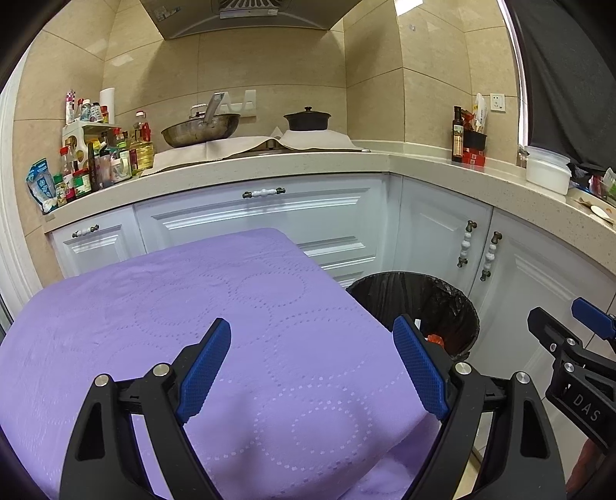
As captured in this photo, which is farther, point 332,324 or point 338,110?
point 338,110

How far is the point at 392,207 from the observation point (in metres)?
0.76

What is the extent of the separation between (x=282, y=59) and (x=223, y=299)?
120.2cm

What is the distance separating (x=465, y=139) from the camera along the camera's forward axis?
71.3 cm

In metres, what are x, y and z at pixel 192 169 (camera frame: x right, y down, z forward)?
(-0.310, -0.231, 0.527)

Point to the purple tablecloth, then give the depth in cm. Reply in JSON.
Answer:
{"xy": [192, 300], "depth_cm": 31.9}

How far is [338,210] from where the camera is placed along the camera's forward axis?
73.3 cm

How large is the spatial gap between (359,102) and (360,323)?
1110mm

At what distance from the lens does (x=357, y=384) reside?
0.20 m

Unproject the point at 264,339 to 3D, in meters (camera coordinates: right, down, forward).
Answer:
(-0.054, 0.093, 0.256)

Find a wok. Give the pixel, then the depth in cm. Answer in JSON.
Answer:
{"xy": [200, 131], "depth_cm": 64.5}

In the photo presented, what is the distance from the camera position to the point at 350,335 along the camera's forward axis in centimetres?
26.0

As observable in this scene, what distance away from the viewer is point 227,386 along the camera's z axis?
198 mm

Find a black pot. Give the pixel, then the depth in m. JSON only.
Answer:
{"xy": [307, 119], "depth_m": 0.798}

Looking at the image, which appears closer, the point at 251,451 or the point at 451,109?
the point at 251,451

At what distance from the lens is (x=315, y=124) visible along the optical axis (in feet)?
2.68

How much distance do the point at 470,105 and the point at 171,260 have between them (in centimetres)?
131.1

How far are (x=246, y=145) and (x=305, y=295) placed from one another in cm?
50.8

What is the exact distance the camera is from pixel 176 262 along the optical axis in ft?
1.40

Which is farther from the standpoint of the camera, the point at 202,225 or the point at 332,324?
the point at 202,225

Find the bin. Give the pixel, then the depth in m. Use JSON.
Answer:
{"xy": [415, 296], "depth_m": 0.504}
